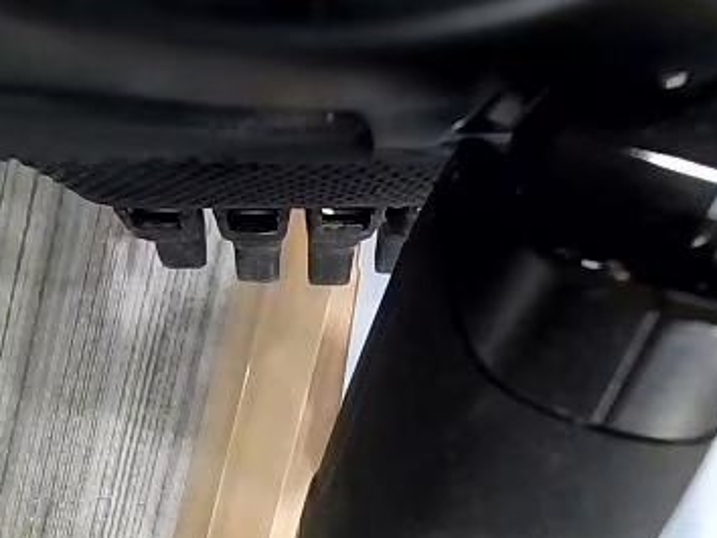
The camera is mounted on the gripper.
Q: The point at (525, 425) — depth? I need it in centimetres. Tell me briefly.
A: The point at (525, 425) lies at roughly 7.2 centimetres from the camera.
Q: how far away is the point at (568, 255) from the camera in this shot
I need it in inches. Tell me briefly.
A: From where the picture was taken, the point at (568, 255) is about 2.6 inches away.
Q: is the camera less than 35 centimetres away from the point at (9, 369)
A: no
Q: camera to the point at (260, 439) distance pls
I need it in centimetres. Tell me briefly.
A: In camera coordinates, the point at (260, 439) has a depth of 57.8 centimetres.
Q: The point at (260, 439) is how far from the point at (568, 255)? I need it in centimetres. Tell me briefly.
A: Measured point to point, the point at (568, 255) and the point at (260, 439) are 55.2 centimetres apart.
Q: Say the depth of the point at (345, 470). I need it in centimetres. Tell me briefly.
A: The point at (345, 470) lies at roughly 9.0 centimetres from the camera.
